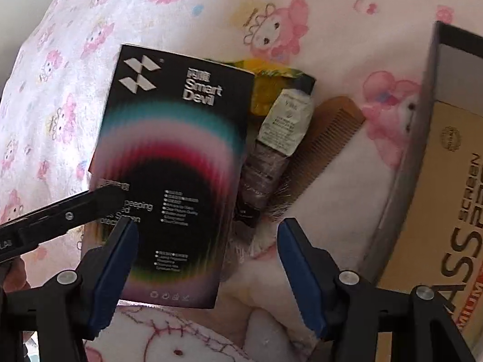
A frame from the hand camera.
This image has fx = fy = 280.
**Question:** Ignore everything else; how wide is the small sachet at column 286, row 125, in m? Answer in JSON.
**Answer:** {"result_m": 0.032}

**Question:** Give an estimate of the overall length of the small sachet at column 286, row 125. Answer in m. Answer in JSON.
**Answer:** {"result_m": 0.135}

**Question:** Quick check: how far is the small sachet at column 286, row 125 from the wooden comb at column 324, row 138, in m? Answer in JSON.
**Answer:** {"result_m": 0.034}

